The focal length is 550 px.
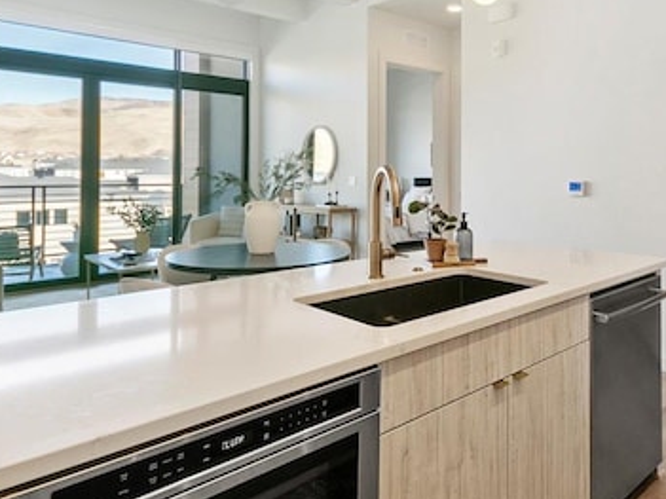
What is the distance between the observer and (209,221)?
5.86 m

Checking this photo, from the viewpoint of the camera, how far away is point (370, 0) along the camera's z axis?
5566mm

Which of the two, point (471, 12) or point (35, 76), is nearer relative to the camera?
point (471, 12)

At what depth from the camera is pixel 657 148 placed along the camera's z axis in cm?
302

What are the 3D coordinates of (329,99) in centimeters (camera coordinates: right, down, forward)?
(-2, -176, 634)

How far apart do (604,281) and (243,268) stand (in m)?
1.94

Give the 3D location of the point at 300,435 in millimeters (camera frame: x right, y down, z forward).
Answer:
(-44, 322, 1060)

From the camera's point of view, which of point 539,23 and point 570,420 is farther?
point 539,23

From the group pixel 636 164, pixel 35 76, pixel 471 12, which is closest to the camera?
pixel 636 164

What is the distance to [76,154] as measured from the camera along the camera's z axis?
6.51 meters

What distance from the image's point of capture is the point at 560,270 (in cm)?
187

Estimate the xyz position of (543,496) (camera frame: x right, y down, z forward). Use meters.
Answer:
(0.61, 0.70, 1.58)

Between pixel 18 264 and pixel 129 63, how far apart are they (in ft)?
7.96

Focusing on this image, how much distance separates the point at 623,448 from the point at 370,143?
14.6ft

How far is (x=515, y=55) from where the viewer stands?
12.4 ft

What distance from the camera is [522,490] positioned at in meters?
1.51

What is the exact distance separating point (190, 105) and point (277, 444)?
670 cm

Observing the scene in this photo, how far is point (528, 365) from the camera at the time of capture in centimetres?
149

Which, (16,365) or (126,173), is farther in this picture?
(126,173)

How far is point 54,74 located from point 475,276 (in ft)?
19.2

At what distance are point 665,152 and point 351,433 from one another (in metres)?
2.86

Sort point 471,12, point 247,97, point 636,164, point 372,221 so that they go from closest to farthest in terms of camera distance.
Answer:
point 372,221 < point 636,164 < point 471,12 < point 247,97

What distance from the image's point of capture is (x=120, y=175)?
22.3 ft
